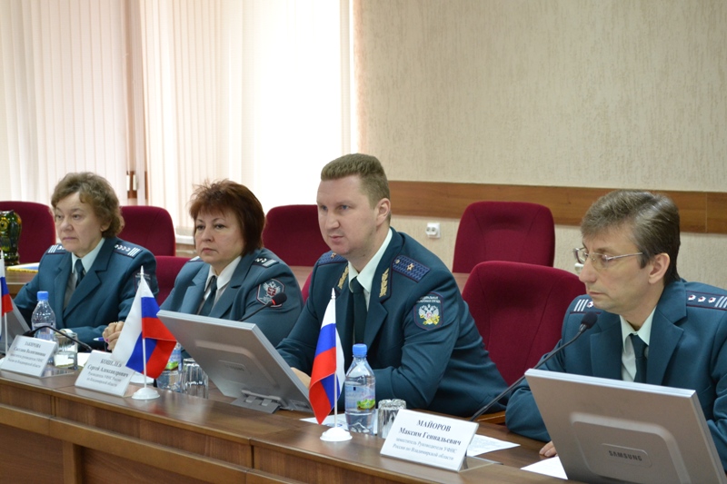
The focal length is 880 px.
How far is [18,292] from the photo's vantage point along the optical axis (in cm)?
404

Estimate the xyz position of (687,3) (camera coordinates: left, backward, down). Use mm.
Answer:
(-1765, -4797, -1302)

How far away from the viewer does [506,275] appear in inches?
112

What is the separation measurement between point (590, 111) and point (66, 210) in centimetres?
313

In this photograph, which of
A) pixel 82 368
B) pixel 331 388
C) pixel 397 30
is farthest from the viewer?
pixel 397 30

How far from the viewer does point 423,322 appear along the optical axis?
2402mm

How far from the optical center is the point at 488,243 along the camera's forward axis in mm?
4707

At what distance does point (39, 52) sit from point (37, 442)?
484 centimetres

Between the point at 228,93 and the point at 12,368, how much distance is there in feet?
13.9

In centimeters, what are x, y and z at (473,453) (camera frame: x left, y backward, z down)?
(-23, -189, 45)

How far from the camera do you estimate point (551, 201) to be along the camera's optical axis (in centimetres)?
543

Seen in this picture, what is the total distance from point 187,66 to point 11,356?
173 inches

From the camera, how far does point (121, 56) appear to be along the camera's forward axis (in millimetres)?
6977

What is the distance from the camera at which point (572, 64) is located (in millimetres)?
5297

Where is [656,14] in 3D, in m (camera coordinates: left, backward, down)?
(-1.64, -4.92, -1.28)

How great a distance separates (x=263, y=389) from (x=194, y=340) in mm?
210

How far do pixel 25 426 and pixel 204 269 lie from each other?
2.95ft

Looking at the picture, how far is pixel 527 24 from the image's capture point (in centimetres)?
547

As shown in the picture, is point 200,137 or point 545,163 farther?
point 200,137

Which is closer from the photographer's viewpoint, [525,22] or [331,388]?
[331,388]

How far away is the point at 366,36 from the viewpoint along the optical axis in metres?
6.28

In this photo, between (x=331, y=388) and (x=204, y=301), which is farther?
(x=204, y=301)

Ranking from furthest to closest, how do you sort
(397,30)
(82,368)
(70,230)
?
(397,30), (70,230), (82,368)
